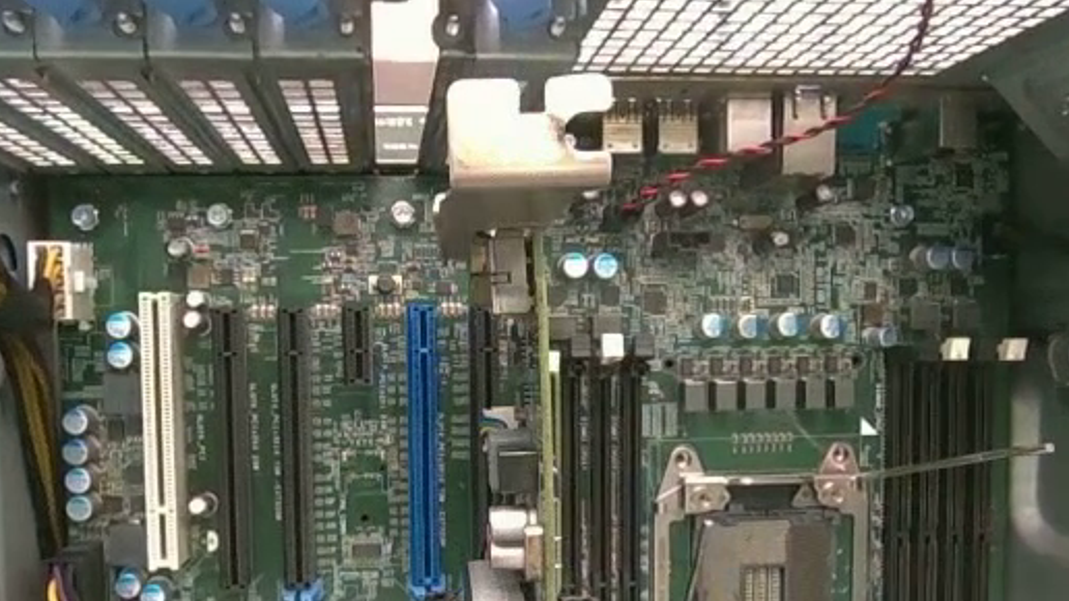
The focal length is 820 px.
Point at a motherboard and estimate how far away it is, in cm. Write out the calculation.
Location: (303, 421)
Edges: (62, 452), (886, 430)
Span in pixels = √((886 - 62)² + (452 - 430)²) = 824 px
Physical span ≈ 27.3 cm
Distance = focal length × physical span / span in pixels = 820 × 27.3 / 824 = 27.2 cm
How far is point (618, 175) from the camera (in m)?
0.27
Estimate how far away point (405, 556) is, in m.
0.27
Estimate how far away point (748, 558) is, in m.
0.28
